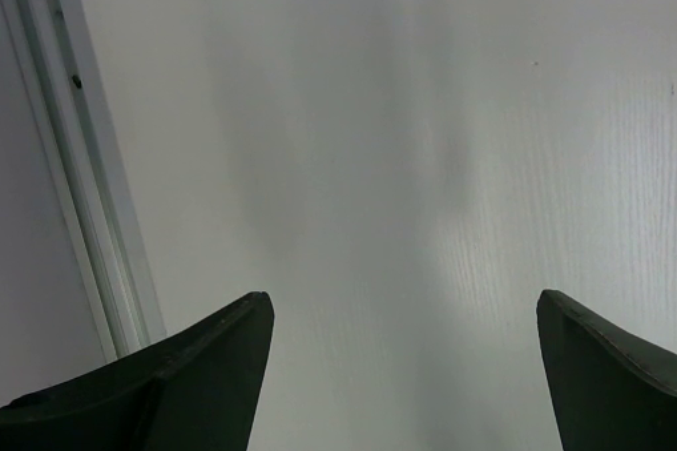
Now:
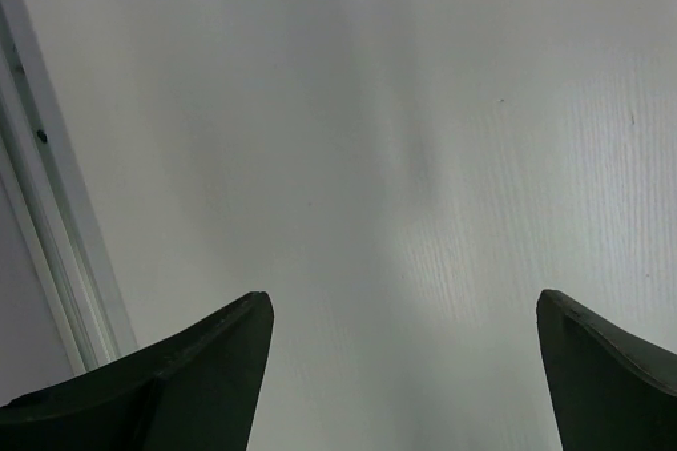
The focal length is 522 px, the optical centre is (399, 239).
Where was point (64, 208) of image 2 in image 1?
[94, 155]
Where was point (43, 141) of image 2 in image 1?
[78, 88]
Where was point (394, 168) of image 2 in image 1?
[421, 130]
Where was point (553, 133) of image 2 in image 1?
[588, 102]
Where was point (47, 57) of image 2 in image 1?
[85, 3]
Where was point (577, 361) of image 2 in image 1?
on the gripper
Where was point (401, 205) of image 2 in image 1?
[426, 168]
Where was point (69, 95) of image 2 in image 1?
[105, 41]
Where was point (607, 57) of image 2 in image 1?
[648, 25]
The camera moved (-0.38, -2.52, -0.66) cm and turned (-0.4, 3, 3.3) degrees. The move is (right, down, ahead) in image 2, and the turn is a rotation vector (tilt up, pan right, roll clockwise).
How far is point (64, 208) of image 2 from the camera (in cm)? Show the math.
Same point in image 1: (94, 155)
Lens distortion: small
With the camera's turn undone = (94, 155) rotated by (0.4, -3, -3.3) degrees = (51, 168)
Parallax in y = 168 - 208 = -40 px
Pixels from centre = 168 - 239 = -71 px
Depth = (focal length * move down - pixels from centre * move ahead) / parallax = (522 * (-2.52) - (-71) * (-0.66)) / (-40) = (-1315.44 - 46.86) / (-40) = -1362.3 / (-40) = 34.1 cm
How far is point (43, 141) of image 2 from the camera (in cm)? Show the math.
Same point in image 1: (78, 88)
Lens distortion: small
With the camera's turn undone = (78, 88) rotated by (0.4, -3, -3.3) degrees = (30, 99)
Parallax in y = 99 - 141 = -42 px
Pixels from centre = 99 - 239 = -140 px
Depth = (focal length * move down - pixels from centre * move ahead) / parallax = (522 * (-2.52) - (-140) * (-0.66)) / (-42) = (-1315.44 - 92.4) / (-42) = -1407.84 / (-42) = 33.5 cm
